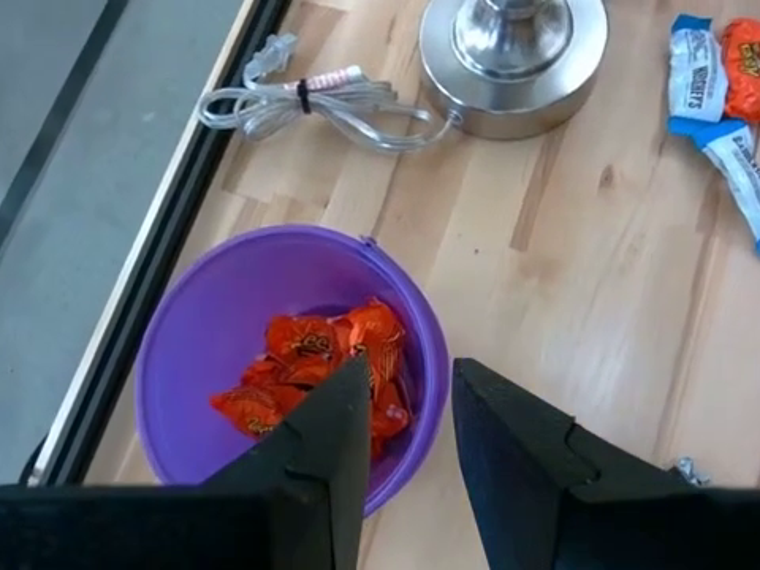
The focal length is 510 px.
Estimate the sideways and vertical offset of the orange wrapper at column 749, row 53 from the gripper's line of sight. A rough figure will do.
=> Right by 240 millimeters; up by 88 millimeters.
Along the approach direction, how far is the orange wrapper at column 749, row 53 past the fingertips? A rough figure will do.
=> 268 millimeters.
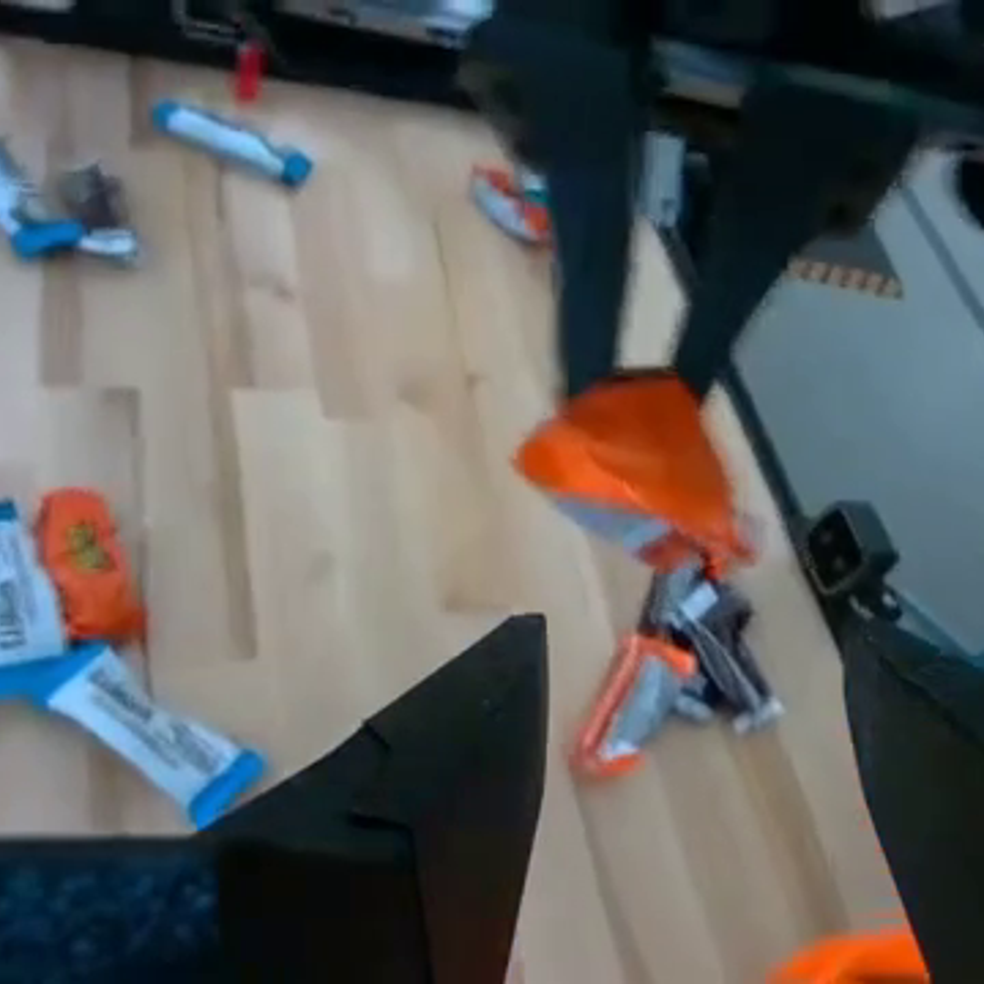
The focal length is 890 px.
Along the approach direction, how far is the orange wrapper at column 75, row 523 past the fingertips? A rough figure will do.
=> 257 millimeters.
